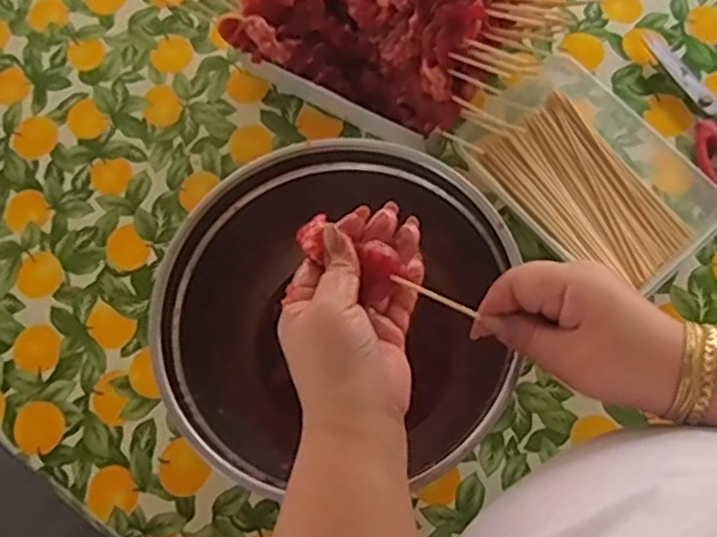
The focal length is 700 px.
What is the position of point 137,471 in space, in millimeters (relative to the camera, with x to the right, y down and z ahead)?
(-195, 180, 640)

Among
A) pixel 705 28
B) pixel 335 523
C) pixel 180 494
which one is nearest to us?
pixel 335 523

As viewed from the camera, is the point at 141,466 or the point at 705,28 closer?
the point at 141,466

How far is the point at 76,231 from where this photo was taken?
2.367 ft

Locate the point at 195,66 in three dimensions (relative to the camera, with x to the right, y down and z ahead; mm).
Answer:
(-174, -216, 768)

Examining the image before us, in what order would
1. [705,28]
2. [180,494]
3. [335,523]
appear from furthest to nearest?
[705,28] > [180,494] > [335,523]

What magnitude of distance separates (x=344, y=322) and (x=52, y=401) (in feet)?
1.275

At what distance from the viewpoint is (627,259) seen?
637 mm

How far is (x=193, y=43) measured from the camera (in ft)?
2.561

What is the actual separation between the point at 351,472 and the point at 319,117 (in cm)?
44.9

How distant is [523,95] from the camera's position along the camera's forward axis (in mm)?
721

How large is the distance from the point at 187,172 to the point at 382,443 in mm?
433

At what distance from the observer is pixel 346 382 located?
0.395 metres

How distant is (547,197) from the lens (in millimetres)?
654

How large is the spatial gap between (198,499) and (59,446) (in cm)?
13.7

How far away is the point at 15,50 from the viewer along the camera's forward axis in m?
0.796

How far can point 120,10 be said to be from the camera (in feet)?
2.637

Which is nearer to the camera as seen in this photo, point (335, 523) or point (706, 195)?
point (335, 523)

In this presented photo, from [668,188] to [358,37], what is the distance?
13.34 inches

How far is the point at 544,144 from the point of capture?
2.226 feet

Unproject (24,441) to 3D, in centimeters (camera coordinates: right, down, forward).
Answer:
(-30.0, 15.6, 65.8)

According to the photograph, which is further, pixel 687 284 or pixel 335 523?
pixel 687 284

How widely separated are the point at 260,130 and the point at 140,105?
133 millimetres
